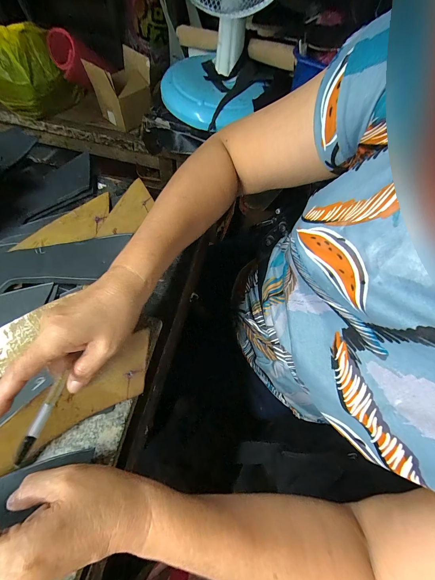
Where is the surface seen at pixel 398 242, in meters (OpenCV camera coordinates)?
(0.135, -0.035, 0.190)

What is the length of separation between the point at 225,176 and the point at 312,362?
0.764 feet

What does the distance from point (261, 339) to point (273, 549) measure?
0.747 feet

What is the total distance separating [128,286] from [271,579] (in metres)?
0.26

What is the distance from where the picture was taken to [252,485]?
1.250ft

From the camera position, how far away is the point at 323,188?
243mm

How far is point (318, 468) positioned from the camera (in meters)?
0.33

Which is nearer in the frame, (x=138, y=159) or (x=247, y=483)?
(x=247, y=483)

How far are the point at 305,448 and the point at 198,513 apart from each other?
0.687 feet

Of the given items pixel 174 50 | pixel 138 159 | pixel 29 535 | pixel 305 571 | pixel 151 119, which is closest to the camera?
pixel 29 535

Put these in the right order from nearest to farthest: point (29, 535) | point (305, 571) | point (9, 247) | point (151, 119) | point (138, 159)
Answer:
1. point (29, 535)
2. point (305, 571)
3. point (9, 247)
4. point (151, 119)
5. point (138, 159)

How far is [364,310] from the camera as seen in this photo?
8.24 inches

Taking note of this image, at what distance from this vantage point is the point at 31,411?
21.9 cm

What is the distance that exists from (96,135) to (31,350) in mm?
961

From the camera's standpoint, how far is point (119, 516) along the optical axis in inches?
7.42

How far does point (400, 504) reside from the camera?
0.21 metres

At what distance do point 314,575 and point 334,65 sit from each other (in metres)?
0.40

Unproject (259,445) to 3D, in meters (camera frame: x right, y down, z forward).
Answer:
(0.065, 0.239, 0.391)

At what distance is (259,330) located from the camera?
1.289 feet

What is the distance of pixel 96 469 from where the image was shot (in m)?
0.20

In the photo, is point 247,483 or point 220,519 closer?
point 220,519

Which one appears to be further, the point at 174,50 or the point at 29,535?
the point at 174,50

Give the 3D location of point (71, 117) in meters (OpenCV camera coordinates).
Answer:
(-0.519, -0.613, 0.904)
